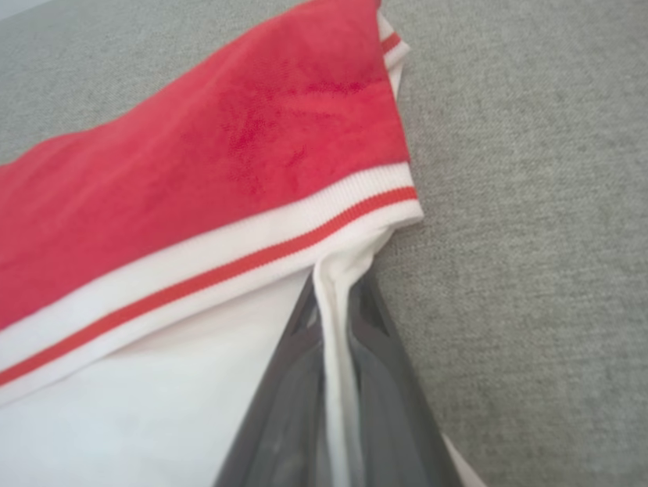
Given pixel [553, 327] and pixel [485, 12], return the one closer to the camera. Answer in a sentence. Pixel [553, 327] is closest.
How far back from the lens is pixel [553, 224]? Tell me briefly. About 9.0 cm from the camera.
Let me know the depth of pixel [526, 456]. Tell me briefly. Estimated at 7.0 cm.
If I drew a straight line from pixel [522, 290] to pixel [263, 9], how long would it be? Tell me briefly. Straight line: 16.6 cm.
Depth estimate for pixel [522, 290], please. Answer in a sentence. That's 8.5 cm.
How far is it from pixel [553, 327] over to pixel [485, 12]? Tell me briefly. Approximately 11.4 cm.
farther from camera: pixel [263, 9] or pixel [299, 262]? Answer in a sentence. It's pixel [263, 9].
